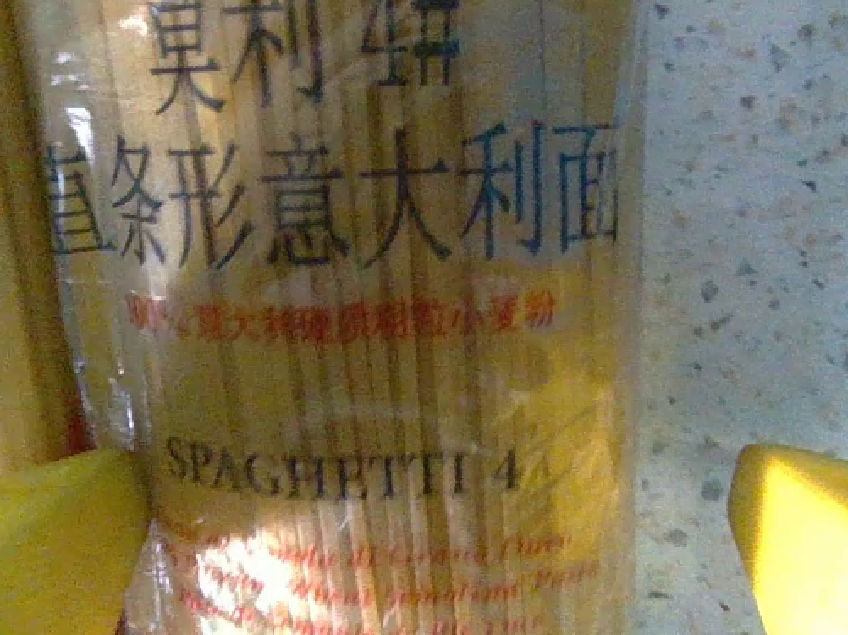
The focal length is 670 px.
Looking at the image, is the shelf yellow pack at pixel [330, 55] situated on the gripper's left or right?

left

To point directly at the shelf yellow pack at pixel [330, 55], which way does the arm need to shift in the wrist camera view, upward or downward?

up

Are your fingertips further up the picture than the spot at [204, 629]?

yes

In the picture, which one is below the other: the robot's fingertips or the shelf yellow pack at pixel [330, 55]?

the robot's fingertips

